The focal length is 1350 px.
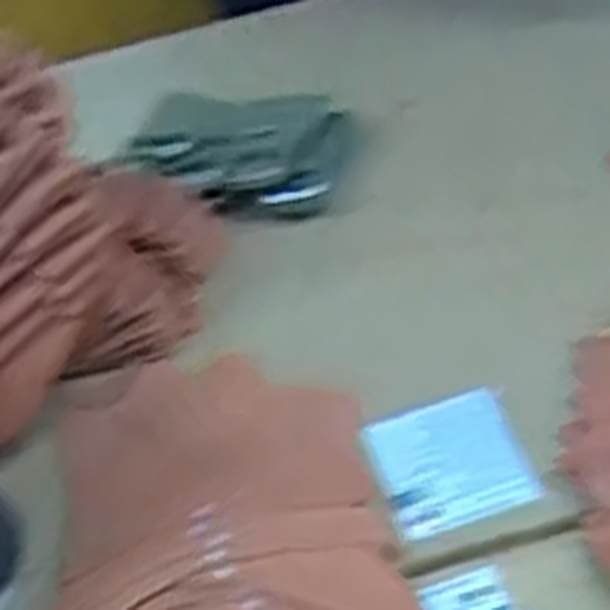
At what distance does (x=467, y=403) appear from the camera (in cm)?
72.0

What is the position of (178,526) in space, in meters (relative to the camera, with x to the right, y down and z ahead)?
(-0.061, 0.108, 0.662)

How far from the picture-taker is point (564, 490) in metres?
0.664

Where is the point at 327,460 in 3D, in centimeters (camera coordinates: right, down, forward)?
(1.1, 8.1, 70.5)

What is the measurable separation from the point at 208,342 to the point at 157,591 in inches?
8.51

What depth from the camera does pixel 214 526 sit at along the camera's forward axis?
25.44 inches

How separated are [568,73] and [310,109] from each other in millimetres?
199

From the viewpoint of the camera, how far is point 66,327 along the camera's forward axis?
0.740 metres

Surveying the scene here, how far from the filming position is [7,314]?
2.391ft

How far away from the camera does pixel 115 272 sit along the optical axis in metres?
0.782

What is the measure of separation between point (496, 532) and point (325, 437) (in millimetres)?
112

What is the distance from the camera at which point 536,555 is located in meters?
0.651

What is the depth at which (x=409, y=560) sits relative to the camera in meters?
0.660

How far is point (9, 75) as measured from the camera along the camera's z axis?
0.760 m

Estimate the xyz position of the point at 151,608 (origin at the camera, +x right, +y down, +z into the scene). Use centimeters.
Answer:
(-7.1, 13.9, 62.2)
